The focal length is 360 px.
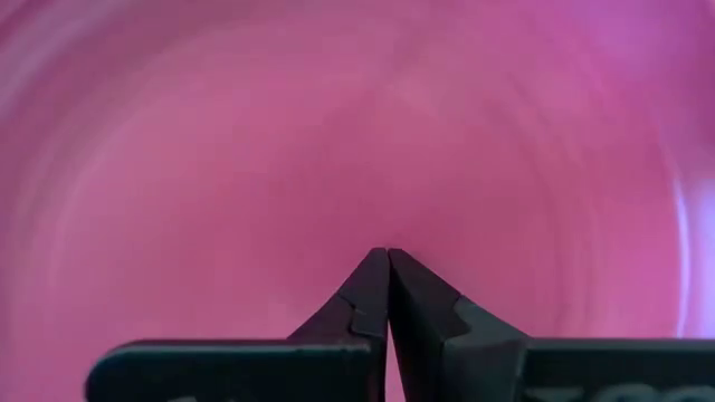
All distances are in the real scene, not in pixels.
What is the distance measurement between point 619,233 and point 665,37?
0.193 ft

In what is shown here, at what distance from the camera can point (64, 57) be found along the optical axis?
0.093 m

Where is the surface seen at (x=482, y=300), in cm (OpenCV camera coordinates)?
(3.7, 3.0, 11.1)

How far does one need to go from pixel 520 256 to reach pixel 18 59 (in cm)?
14.7

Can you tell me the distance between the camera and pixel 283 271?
106 mm

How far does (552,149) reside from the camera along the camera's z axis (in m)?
0.107

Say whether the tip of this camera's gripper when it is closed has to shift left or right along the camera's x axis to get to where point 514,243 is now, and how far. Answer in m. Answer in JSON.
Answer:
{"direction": "right", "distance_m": 0.037}

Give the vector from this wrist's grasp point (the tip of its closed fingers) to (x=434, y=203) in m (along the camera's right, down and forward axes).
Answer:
(0.011, -0.019, -0.004)

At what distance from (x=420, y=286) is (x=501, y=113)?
5.8 cm

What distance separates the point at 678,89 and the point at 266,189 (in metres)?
0.125

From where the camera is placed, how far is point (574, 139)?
4.20 inches

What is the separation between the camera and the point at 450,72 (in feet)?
0.331

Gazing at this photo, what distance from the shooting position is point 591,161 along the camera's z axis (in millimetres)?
108

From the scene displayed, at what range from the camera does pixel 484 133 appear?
0.342ft

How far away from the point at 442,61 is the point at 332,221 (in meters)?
0.055

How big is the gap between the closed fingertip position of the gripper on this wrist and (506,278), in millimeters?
35

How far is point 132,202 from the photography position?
0.101m

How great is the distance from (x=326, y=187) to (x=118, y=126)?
0.192 feet

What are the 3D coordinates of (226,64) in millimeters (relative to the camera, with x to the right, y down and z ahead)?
(-36, -37, 96)

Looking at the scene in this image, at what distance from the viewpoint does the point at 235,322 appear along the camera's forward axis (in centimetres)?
10.7

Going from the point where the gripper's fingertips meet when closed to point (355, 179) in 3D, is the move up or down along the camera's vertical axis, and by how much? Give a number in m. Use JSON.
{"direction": "up", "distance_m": 0.026}

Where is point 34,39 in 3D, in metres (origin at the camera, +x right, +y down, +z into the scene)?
(-0.083, -0.042, 0.091)
